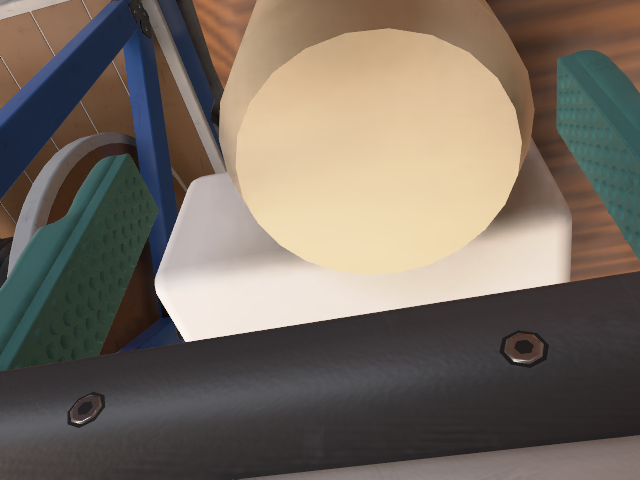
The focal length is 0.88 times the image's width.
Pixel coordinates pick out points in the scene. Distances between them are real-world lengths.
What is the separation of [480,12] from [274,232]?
3.16 inches

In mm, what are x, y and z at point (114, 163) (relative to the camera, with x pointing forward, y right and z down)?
(150, -55, -20)

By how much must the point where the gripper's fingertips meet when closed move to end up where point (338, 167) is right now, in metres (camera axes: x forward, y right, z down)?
(0.002, 0.000, 0.007)

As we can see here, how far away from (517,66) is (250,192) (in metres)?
0.08

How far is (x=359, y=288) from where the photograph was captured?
215mm

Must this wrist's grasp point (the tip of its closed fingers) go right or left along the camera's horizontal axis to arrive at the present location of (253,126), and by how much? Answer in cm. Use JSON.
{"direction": "left", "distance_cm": 2.2}

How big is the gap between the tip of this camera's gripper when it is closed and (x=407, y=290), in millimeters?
84

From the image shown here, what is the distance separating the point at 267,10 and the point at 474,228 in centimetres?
8.4

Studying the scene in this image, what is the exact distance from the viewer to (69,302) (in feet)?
0.38

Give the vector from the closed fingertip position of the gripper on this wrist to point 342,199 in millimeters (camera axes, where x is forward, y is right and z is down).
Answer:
(8, 2, 15)

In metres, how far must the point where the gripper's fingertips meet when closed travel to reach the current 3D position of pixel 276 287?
0.08

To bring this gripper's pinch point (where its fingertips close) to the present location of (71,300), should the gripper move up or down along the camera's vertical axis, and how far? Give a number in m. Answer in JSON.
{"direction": "down", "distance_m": 0.039}

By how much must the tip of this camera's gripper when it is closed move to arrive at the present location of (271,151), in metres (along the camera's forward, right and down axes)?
(-0.001, -0.017, 0.003)

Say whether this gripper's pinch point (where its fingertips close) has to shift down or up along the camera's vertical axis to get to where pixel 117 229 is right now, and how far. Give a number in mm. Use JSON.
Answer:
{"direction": "down", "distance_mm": 24}

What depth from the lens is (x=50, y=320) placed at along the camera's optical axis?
110 mm

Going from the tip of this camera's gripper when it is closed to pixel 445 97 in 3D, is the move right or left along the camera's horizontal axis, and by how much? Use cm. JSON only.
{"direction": "right", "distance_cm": 2.6}

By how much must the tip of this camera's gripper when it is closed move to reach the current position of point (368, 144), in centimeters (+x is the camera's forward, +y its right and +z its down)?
(-0.3, 0.8, 0.1)

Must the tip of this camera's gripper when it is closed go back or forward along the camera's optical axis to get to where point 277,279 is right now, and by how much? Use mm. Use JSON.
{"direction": "forward", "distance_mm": 63}

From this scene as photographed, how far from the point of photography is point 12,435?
0.220ft

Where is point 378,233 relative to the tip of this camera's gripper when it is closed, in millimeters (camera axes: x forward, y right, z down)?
(16, 13, 24)
